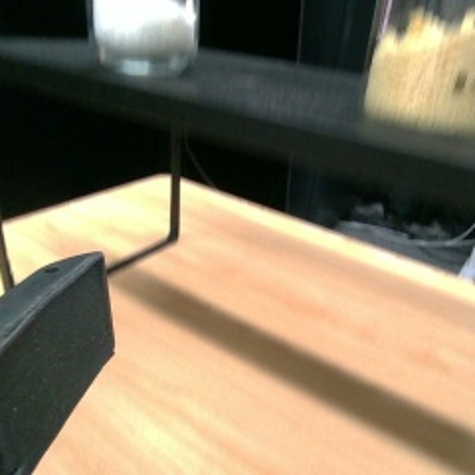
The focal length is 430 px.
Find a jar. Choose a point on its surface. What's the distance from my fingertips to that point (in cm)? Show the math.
Where the fingertips would meet: at (312, 262), depth ≈ 11.2 cm
Jar: at (143, 28), depth ≈ 21.9 cm
Ahead = object depth − fingertip depth = 21.9 − 11.2 = 10.7 cm
Right of the fingertips ≈ -7.8 cm
Down from the fingertips ≈ -11.4 cm
Straight-line distance = √(ahead² + right² + down²) = √(10.7² + (-7.8)² + (-11.4)²) = 17.5 cm
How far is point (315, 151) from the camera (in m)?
0.161
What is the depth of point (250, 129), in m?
0.174
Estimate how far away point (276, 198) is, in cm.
164.0
